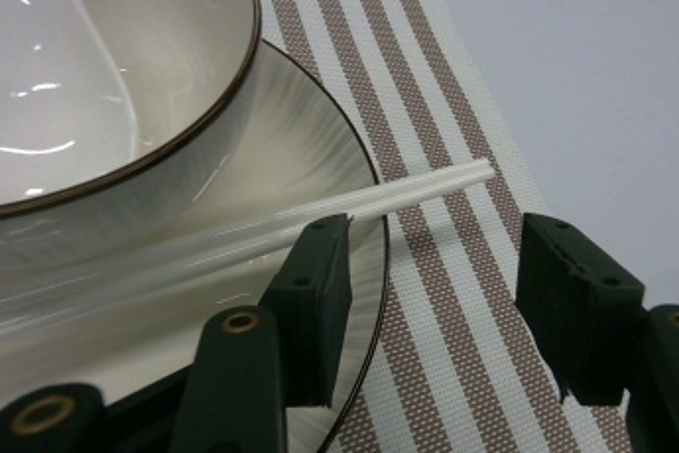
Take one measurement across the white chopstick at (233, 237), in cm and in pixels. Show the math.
Physical size ~ 1.0 cm
Edges: (230, 225), (241, 261)
Apparent size = sqrt((241 - 230)**2 + (261 - 225)**2) = 38 px
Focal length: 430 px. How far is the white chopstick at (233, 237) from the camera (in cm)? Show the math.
Depth = focal length * physical size / apparent size = 430 * 1.0 / 38 = 11.3 cm
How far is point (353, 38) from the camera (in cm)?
21.1
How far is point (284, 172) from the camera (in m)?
0.157
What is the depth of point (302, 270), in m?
0.076
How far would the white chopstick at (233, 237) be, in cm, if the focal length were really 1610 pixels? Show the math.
Depth = focal length * physical size / apparent size = 1610 * 1.0 / 38 = 42.4 cm
